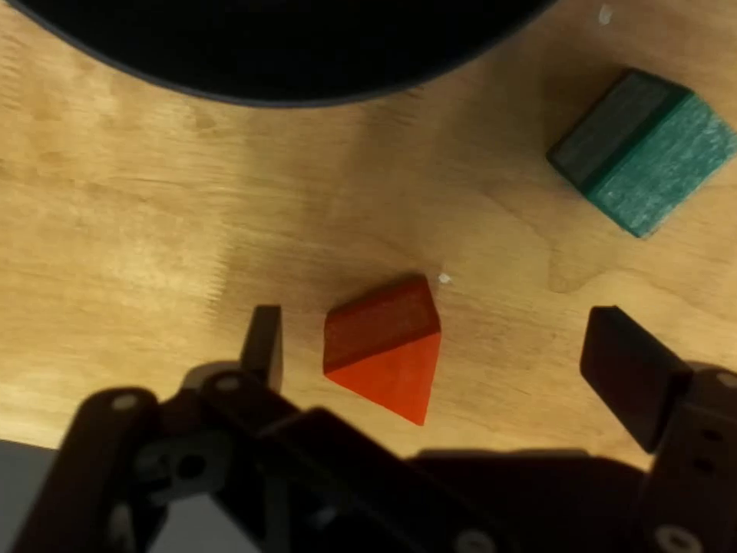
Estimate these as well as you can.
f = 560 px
depth to the spot at (122, 228) ... 21.1 centimetres.
the spot at (552, 460) depth value ... 9.7 centimetres.
farther item, the spot at (725, 206) vs the spot at (735, 413) ... The spot at (725, 206).
the spot at (120, 293) z-depth ... 22.6 centimetres.
the spot at (630, 163) z distance from camera ... 17.1 centimetres.
measured distance the spot at (513, 458) to the spot at (735, 413) ... 4.2 centimetres.
depth reading for the spot at (513, 458) ... 9.7 centimetres.
